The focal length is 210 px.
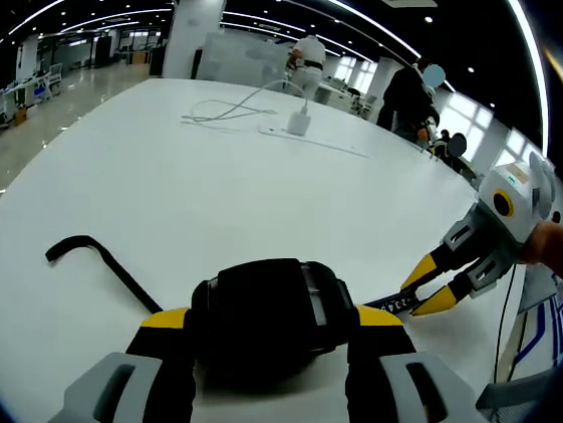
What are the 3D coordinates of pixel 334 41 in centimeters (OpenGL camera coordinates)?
(155.6, 487.5, -453.4)

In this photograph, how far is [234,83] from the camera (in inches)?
34.82

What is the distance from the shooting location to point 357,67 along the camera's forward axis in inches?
200.31

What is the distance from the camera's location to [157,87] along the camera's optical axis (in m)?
0.568

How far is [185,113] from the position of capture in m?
0.419

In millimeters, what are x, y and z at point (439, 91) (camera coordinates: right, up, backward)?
(4472, 3366, -4041)

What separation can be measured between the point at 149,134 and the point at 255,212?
258mm

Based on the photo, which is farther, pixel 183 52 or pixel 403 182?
pixel 183 52

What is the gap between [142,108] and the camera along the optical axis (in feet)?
1.308

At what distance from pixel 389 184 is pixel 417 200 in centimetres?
8.7

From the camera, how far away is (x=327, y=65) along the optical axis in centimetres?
517.5

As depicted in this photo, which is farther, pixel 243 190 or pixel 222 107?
pixel 222 107

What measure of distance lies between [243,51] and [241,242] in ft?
3.324

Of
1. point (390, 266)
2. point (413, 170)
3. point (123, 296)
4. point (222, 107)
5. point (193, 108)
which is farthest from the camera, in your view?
point (413, 170)

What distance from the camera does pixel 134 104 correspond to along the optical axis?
0.409 m

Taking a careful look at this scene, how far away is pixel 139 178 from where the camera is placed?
22.2 centimetres

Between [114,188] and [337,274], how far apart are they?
27.3 centimetres

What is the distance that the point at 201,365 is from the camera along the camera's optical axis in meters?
0.106

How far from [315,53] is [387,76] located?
4.080 m

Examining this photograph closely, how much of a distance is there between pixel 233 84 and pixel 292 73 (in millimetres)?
1960

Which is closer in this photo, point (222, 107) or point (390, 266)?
point (390, 266)

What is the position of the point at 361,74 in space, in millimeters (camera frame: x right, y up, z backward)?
(2434, 4100, -5109)

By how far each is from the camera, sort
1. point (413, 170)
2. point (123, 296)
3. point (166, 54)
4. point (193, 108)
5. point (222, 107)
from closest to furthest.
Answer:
point (123, 296)
point (193, 108)
point (222, 107)
point (413, 170)
point (166, 54)
